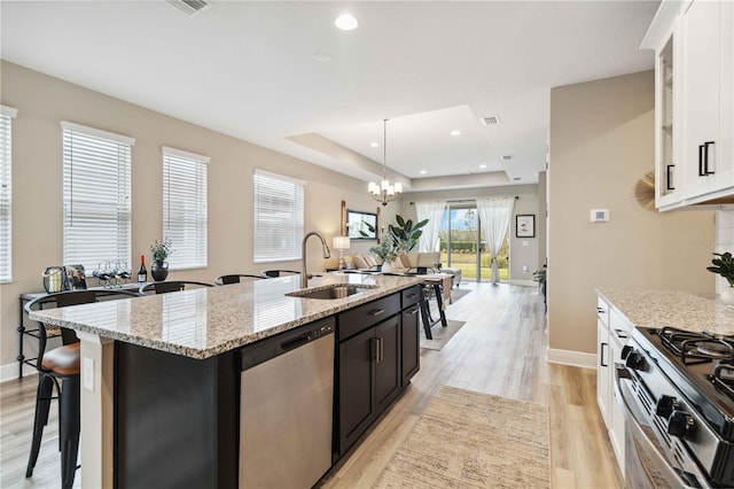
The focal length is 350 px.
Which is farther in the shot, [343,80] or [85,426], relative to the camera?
[343,80]

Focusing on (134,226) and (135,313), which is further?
(134,226)

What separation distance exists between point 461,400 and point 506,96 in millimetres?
3080

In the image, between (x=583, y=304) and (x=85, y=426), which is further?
(x=583, y=304)

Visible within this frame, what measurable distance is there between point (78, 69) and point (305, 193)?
3973mm

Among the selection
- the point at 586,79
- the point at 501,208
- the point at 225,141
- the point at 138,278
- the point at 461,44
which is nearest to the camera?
the point at 461,44

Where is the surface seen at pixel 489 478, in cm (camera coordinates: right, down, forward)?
(64, 122, 183)

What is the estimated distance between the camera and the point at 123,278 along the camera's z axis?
3688 millimetres

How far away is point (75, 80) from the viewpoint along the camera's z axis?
3395 millimetres

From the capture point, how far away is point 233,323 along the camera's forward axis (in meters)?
1.42

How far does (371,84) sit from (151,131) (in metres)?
2.69

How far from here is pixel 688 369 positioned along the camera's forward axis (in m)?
0.96

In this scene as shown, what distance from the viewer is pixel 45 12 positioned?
2.38m

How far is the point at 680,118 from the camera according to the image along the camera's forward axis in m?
1.72

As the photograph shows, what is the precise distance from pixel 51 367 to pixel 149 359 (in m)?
0.67

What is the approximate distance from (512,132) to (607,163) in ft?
6.62

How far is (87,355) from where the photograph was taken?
4.68ft

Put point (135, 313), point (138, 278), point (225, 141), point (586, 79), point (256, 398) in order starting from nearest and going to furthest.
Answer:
point (256, 398) → point (135, 313) → point (586, 79) → point (138, 278) → point (225, 141)

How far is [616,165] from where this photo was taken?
3.28m

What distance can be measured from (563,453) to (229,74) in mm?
3896

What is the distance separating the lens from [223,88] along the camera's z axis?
3562 mm

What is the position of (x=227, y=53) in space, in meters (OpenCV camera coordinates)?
(-1.15, -1.58, 2.89)

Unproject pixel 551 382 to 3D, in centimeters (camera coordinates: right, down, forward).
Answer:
(160, 120, 305)
